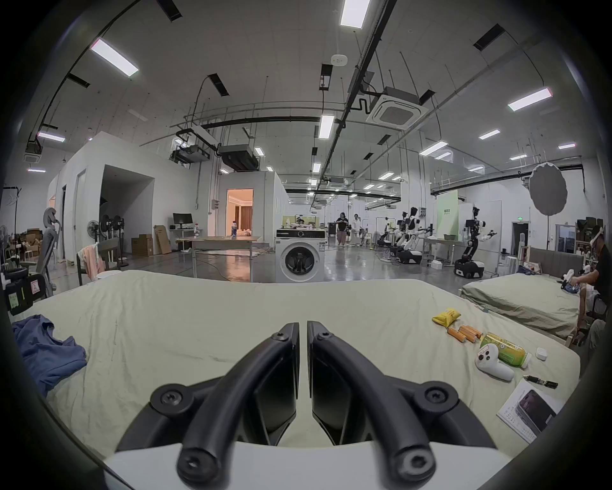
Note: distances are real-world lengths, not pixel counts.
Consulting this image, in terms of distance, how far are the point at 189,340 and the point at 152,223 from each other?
5.648 meters

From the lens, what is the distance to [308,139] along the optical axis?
7.539 meters

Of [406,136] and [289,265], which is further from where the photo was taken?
[406,136]

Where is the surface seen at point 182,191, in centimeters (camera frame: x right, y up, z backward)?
(-440.0, 192.3, -529.4)

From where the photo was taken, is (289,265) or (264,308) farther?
(289,265)

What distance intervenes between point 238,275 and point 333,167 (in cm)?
738.6

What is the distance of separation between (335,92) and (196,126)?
13.743ft

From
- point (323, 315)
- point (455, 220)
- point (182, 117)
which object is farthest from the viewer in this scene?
point (182, 117)

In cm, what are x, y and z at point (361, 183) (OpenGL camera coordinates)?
(269.3, 298.4, -817.8)

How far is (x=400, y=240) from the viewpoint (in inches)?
201.04

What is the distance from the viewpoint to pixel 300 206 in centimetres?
793.0

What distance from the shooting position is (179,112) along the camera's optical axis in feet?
14.407

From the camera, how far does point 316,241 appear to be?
208.8 centimetres

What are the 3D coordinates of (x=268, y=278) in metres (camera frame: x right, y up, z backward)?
(-0.632, -0.543, -2.938)

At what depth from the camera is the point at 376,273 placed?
3.479 metres

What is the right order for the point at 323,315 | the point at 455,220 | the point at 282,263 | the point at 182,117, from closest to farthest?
the point at 323,315 < the point at 282,263 < the point at 455,220 < the point at 182,117

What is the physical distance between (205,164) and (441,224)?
837.3 centimetres

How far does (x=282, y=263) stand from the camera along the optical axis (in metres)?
2.107

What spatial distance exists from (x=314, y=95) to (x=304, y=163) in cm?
416.2

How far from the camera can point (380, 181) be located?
7.977 m

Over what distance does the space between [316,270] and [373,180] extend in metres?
7.433

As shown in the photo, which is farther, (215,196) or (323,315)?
(215,196)

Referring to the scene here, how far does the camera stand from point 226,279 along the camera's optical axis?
2.721 m
